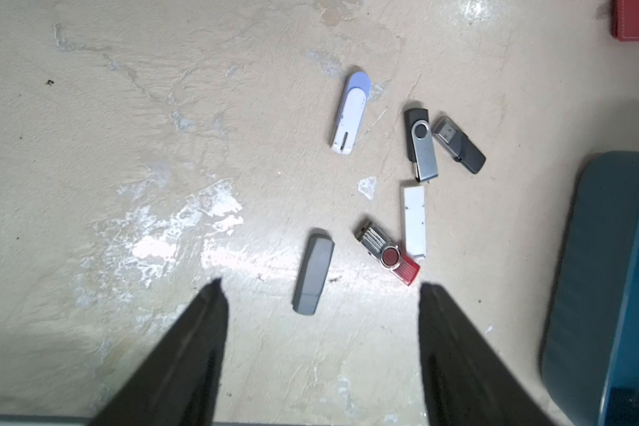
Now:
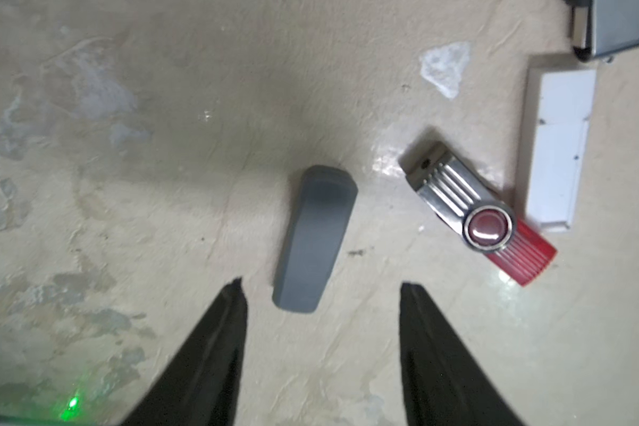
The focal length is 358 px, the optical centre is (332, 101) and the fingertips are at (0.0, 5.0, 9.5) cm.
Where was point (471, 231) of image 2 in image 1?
[383, 260]
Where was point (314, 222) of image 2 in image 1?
[315, 262]
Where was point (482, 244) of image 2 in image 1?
[388, 267]
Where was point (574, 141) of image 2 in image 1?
[420, 216]
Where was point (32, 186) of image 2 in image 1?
[180, 251]
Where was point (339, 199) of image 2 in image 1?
[326, 249]
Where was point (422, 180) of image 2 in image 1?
[361, 236]
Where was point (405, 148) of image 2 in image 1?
[353, 222]
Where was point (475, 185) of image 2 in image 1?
[384, 238]
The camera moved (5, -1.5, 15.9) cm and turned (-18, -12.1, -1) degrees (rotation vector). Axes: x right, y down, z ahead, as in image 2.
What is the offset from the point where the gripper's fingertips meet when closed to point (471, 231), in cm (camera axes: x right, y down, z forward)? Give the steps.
Match in image 1: (383, 260)
Lens distortion: small, but non-square pixels can throw off triangulation
Estimated depth ≈ 11.7 cm
Right of the camera ≈ 4.6 cm
Down from the camera ≈ 4.0 cm
Offset = (right, down, depth) − fingertips = (4.6, 4.0, 11.7) − (0.0, 5.0, 9.5) = (4.6, -1.0, 2.2) cm
Between the fingers? no
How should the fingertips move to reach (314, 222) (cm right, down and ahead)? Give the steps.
Match in image 1: (315, 262)
Lens distortion: small, but non-square pixels can throw off triangulation
Estimated depth ≈ 12.0 cm
Right of the camera ≈ -0.6 cm
Down from the camera ≈ 3.8 cm
Offset = (right, down, depth) − fingertips = (-0.6, 3.8, 12.0) − (0.0, 5.0, 9.5) = (-0.6, -1.2, 2.5) cm
Between the fingers? no
